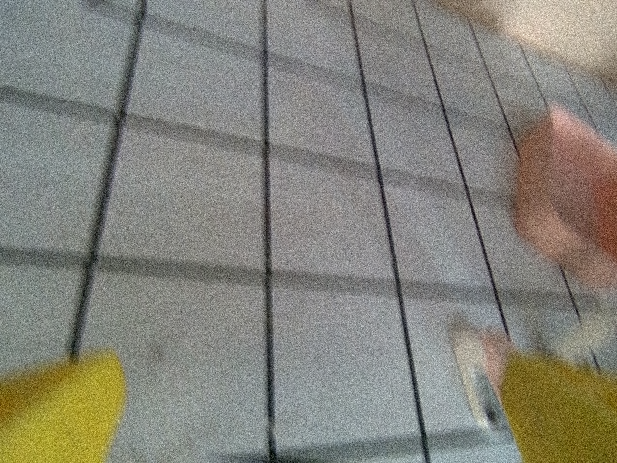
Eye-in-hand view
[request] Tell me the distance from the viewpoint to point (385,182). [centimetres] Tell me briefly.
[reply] About 32.0 cm from the camera.
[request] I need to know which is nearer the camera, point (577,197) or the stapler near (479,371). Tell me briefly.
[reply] Pretty sure it's the stapler near (479,371).
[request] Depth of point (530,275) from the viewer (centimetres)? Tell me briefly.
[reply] 34.5 cm, roughly.
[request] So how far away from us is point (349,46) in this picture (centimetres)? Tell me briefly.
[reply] Looks like 38.4 cm.
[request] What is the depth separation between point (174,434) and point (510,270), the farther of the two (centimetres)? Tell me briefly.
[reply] I'd say 15.2 cm.
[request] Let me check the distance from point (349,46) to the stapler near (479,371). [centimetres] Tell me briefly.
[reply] Close to 31.9 cm.
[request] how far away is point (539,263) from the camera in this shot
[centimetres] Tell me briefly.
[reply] Point (539,263) sits about 35.7 cm away.
